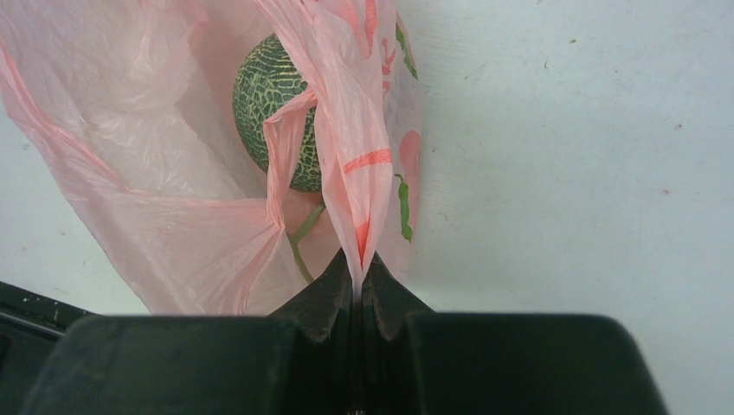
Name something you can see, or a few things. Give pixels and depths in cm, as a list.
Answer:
- green fruit (263,96): 20.8 cm

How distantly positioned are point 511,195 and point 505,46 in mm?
129

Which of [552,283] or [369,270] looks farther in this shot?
[552,283]

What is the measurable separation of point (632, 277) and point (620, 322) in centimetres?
3.6

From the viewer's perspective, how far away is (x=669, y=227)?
0.935 feet

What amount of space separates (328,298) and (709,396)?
0.337 m

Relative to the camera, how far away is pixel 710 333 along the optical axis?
27.4cm

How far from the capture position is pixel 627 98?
299 millimetres

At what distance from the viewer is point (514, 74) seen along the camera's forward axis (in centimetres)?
31.5

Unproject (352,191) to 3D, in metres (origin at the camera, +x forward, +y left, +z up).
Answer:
(0.119, 0.004, 0.005)

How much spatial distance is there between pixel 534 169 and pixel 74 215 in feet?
1.429

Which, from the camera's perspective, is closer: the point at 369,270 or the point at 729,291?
the point at 369,270

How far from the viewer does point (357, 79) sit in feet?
0.418

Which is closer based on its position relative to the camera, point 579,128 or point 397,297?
point 397,297

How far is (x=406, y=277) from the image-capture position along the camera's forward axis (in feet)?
1.028

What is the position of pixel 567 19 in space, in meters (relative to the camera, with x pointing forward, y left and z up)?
(0.312, -0.171, 0.158)

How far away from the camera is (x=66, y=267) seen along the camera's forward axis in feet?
1.204

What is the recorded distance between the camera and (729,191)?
0.281m
